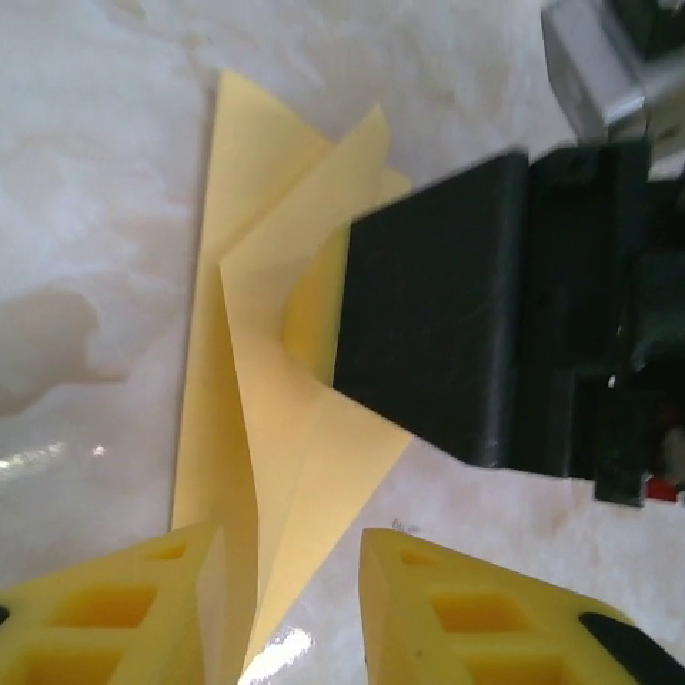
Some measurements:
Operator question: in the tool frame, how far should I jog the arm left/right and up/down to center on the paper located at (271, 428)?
Left 0.007 m / down 0.021 m

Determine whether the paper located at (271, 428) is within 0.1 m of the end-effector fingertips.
Yes

